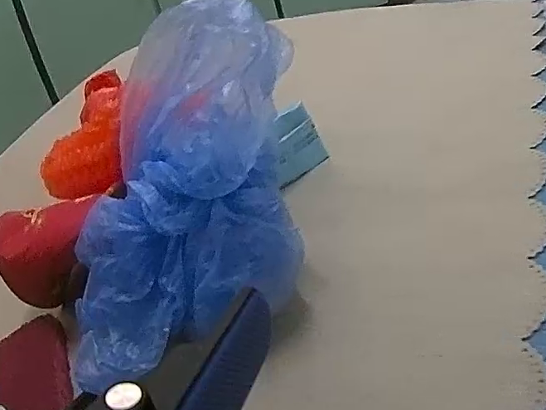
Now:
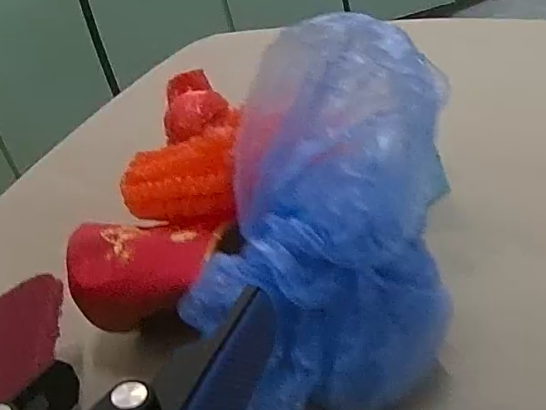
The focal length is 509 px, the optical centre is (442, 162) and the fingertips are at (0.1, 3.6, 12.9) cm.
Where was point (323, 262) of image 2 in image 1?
[182, 196]
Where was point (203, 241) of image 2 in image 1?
[98, 196]
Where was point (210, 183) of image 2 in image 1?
[101, 148]
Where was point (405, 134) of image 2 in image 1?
[244, 82]
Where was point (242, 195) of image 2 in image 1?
[124, 151]
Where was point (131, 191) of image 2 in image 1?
[47, 172]
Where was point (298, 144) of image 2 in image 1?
[166, 102]
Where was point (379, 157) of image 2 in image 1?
[222, 102]
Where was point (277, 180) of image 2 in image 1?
[150, 133]
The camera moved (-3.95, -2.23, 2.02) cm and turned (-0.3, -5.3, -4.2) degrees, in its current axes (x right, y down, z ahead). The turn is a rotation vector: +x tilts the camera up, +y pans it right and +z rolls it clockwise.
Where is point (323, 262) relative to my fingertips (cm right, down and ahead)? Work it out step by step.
Same point in image 1: (182, 196)
Lens distortion: too large to triangulate
Estimated depth ~ 13.8 cm
Right of the camera = (x - centre x) * depth / focal length = (323 - 442) * 13.8 / 509 = -3.2 cm
Down from the camera = (y - centre y) * depth / focal length = (262 - 162) * 13.8 / 509 = 2.7 cm
Offset = (right, down, depth) - fingertips = (-3.2, 2.7, 13.8) - (0.1, 3.6, 12.9) = (-3.3, -0.9, 0.9) cm
Would closing now pinch that exact spot? maybe
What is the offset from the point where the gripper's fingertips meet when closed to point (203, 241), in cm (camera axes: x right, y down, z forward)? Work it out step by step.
Same point in image 1: (98, 196)
Lens distortion: large, but it mostly cancels out here
Without the rotation = (98, 196) rotated by (0.3, 5.3, 4.2) degrees = (161, 169)
Parallax in y = 169 - 241 = -72 px
Pixels from centre = 169 - 162 = 7 px
Depth = (focal length * move down - pixels from centre * move ahead) / parallax = (509 * (-2.23) - 7 * 2.02) / (-72) = (-1135.07 - 14.14) / (-72) = -1149.21 / (-72) = 16.0 cm
Right of the camera ~ -8.2 cm
Down from the camera ~ 2.7 cm
Offset = (right, down, depth) - fingertips = (-8.2, 2.7, 16.0) - (0.1, 3.6, 12.9) = (-8.3, -0.9, 3.1) cm
Would closing now pinch that exact spot? no
